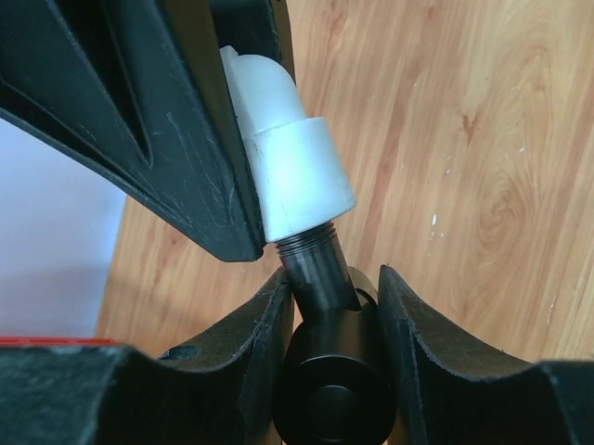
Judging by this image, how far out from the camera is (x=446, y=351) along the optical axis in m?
0.071

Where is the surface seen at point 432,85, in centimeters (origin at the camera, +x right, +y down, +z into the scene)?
(10.9, -11.1, 31.5)

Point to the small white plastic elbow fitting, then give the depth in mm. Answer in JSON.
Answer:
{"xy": [298, 175], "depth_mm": 106}

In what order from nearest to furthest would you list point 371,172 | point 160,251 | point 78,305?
1. point 371,172
2. point 160,251
3. point 78,305

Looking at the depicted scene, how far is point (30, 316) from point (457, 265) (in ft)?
1.979

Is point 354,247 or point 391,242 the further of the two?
point 354,247

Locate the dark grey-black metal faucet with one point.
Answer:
[334, 389]

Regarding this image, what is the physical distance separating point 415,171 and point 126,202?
0.473m

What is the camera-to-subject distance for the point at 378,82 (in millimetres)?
350

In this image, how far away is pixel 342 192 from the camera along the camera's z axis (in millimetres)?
110

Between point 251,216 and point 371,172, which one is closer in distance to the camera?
point 251,216

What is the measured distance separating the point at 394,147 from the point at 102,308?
522 mm

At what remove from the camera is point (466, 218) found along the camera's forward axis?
0.923ft

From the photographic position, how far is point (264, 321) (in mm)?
90

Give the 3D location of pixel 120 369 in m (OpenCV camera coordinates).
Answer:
(-0.014, 0.012, 0.034)

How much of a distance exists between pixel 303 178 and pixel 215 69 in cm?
3.3

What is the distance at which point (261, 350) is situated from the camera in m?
0.074

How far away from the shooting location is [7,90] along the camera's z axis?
0.106 metres

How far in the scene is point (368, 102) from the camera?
13.97 inches
